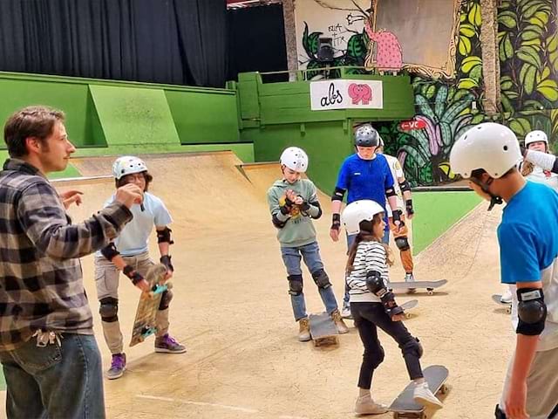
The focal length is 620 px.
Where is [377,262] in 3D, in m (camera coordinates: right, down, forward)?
(0.49, 0.26, 3.08)

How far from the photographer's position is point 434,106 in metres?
14.6

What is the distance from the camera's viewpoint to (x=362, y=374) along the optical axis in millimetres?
3186

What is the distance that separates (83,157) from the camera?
1030 cm

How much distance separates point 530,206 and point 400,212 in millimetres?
3530

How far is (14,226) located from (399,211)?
149 inches

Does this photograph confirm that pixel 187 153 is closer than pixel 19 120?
No

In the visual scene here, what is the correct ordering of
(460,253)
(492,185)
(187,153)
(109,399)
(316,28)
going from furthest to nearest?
(316,28) > (187,153) > (460,253) > (109,399) > (492,185)

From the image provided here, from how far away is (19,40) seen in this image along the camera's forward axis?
37.1 ft

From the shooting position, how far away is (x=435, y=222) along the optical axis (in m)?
7.11

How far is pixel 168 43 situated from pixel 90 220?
1352cm

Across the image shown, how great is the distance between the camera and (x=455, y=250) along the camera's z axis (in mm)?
6688

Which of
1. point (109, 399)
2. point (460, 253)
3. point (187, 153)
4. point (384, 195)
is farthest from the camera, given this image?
point (187, 153)

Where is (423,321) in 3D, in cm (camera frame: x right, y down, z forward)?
(110, 85, 476)

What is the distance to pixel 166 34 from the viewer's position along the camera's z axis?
14641 mm

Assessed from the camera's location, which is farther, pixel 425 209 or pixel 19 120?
pixel 425 209

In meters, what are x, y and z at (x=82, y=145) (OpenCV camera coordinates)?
(-3.61, -1.18, 11.48)

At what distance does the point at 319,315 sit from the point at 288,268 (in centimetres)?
51

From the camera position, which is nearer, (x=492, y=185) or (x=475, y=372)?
(x=492, y=185)

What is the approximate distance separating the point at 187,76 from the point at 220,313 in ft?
35.8

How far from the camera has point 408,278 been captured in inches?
231

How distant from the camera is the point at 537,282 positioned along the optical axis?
177 cm

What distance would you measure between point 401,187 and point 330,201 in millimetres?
7902
